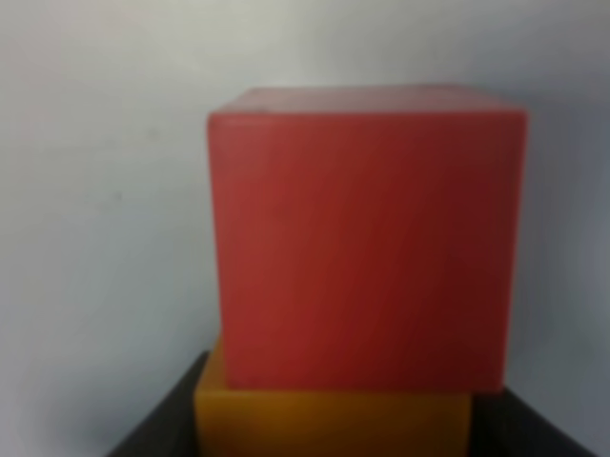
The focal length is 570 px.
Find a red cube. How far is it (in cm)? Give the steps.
Position in the image: (367, 238)
Opposite edges: (215, 236), (516, 241)
Size in pixels = sqrt((516 - 215)^2 + (241 - 236)^2) = 301 px
Physical size ≈ 4.2 cm
Depth = focal length * physical size / size in pixels = 570 * 4.2 / 301 = 8.0 cm
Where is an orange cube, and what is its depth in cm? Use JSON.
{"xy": [334, 425], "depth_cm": 9.3}
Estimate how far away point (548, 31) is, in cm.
10.8
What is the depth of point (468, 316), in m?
0.084
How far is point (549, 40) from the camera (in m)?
0.109
